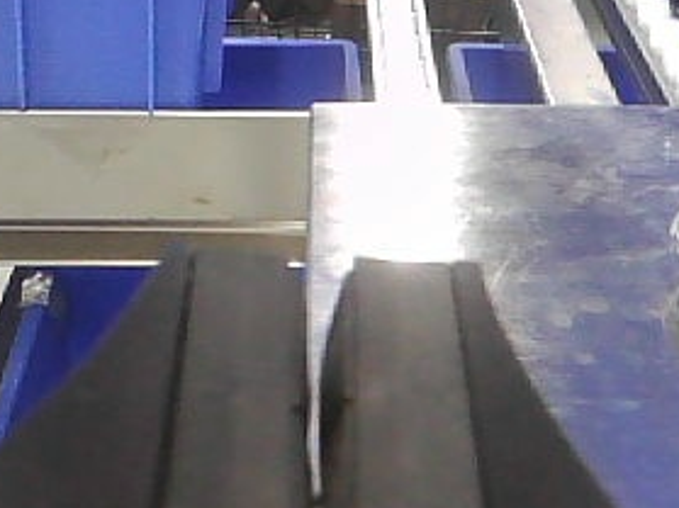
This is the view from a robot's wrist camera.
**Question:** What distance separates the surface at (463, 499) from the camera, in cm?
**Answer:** 8.6 centimeters

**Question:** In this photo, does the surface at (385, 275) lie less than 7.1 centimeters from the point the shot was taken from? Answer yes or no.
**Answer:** no

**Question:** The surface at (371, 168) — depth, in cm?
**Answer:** 48.9 centimeters

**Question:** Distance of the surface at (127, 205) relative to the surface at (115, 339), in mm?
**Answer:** 511 millimeters

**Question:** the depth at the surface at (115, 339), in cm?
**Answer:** 10.1 centimeters

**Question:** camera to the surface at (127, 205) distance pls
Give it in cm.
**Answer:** 60.4 centimeters

